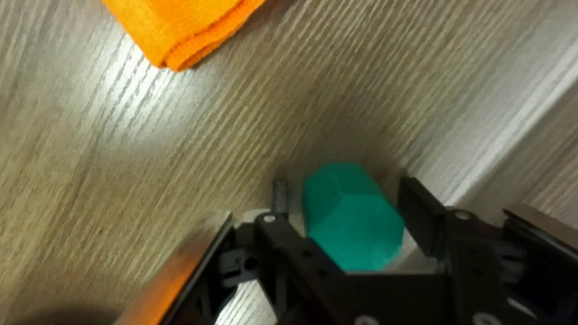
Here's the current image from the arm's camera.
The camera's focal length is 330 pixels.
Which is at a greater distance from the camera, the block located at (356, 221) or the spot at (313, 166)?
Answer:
the spot at (313, 166)
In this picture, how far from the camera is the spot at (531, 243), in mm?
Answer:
109 millimeters
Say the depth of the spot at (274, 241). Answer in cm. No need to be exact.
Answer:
10 centimeters
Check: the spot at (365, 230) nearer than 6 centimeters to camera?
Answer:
no
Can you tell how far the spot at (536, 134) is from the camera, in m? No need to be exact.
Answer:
0.17 meters
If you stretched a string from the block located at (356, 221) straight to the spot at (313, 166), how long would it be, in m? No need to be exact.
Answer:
0.04 meters
